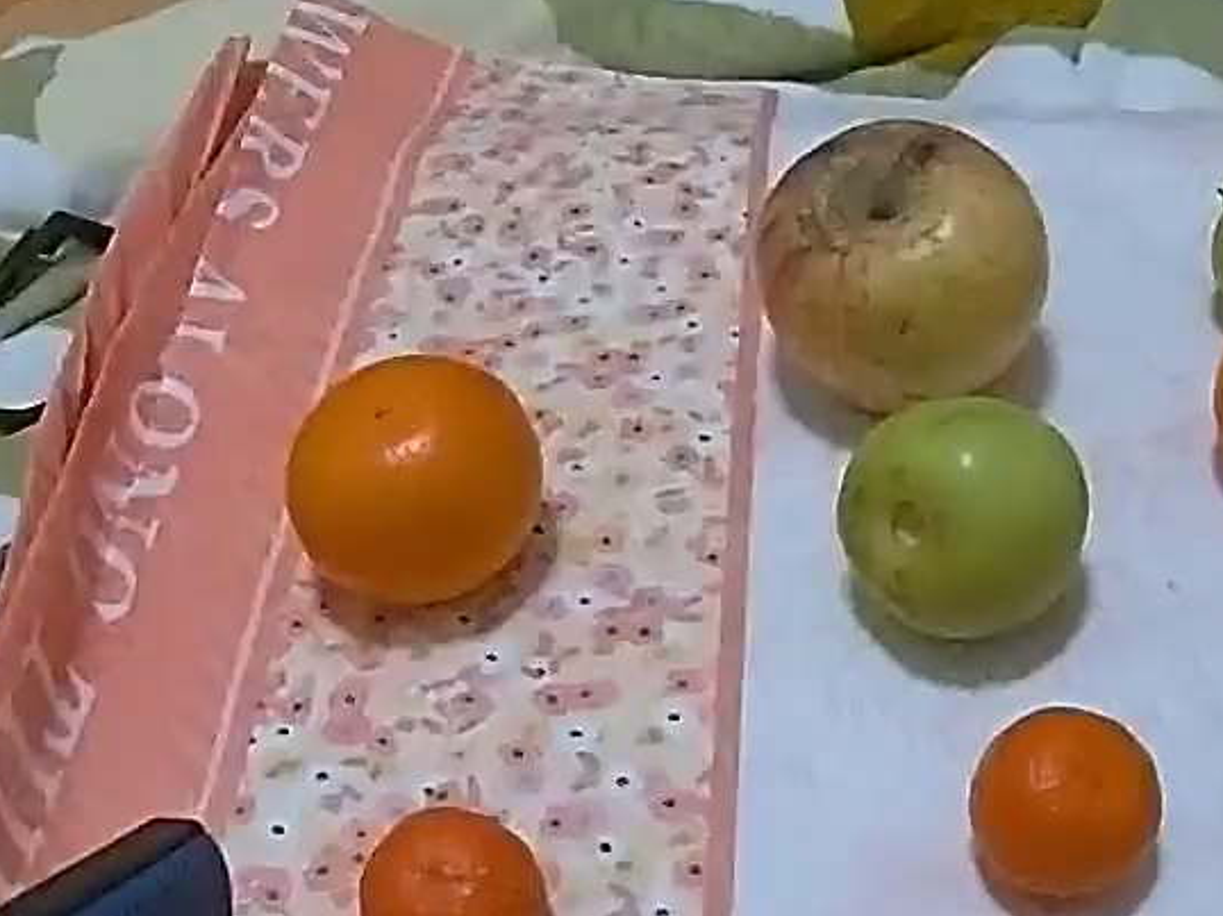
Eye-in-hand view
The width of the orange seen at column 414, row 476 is 5.8 centimetres.
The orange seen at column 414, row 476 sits 36.6 centimetres from the camera.
